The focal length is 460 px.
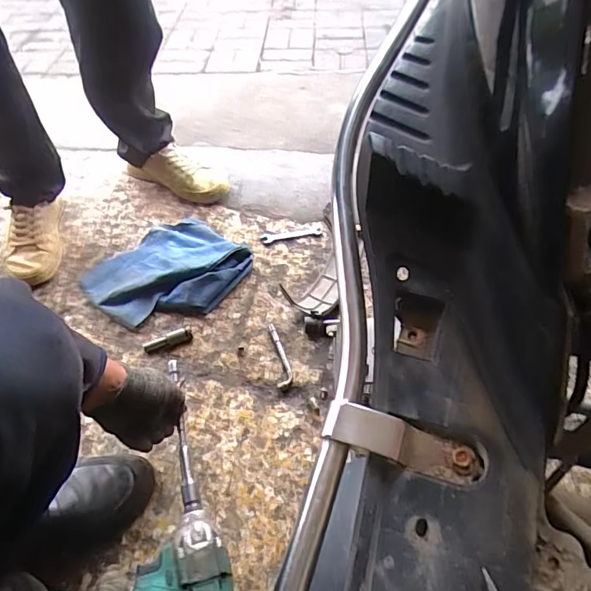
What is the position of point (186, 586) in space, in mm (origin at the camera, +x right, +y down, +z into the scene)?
(-113, 301, 471)

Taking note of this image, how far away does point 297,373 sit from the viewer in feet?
2.271

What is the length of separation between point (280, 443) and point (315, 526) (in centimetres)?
37.7

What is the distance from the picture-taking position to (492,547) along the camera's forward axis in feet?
0.829

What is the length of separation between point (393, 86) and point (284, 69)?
1.487m

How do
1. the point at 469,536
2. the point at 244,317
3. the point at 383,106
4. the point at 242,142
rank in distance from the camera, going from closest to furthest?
the point at 469,536 → the point at 383,106 → the point at 244,317 → the point at 242,142

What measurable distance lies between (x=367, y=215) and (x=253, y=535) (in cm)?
42.2

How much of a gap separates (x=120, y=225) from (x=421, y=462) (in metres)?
0.819

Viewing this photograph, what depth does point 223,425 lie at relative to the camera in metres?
0.645

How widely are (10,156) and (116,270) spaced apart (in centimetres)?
25.1

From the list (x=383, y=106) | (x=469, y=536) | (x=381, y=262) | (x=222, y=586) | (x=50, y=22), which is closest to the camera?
(x=469, y=536)

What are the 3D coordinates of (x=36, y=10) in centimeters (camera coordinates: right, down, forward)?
(-119.2, -131.4, 209.9)

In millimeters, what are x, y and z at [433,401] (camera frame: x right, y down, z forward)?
(87, 67, 289)

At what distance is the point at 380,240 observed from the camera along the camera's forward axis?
0.332 metres

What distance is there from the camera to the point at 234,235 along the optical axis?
2.944 ft

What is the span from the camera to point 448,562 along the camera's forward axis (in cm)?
25.1

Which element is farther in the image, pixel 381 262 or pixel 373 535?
pixel 381 262

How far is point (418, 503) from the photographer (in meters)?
0.265

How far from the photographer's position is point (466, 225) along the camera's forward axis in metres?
0.302

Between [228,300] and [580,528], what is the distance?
0.590 meters

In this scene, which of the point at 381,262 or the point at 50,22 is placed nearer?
the point at 381,262

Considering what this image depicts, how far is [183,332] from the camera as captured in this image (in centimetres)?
72.4
